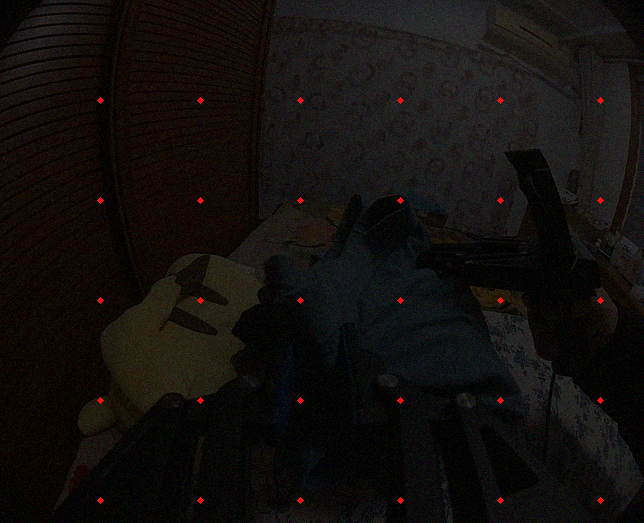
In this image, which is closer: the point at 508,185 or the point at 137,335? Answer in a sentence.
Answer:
It looks like the point at 137,335 is nearer.
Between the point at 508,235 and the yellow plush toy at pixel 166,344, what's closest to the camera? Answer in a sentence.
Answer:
It looks like the yellow plush toy at pixel 166,344 is nearer.
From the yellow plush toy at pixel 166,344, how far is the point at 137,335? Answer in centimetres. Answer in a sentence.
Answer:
I get 4.9 cm.
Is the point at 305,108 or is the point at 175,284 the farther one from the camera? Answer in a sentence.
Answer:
The farther one is the point at 305,108.
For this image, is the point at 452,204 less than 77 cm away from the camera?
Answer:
Nope
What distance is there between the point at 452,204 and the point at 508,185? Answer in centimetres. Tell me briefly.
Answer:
55.1 cm
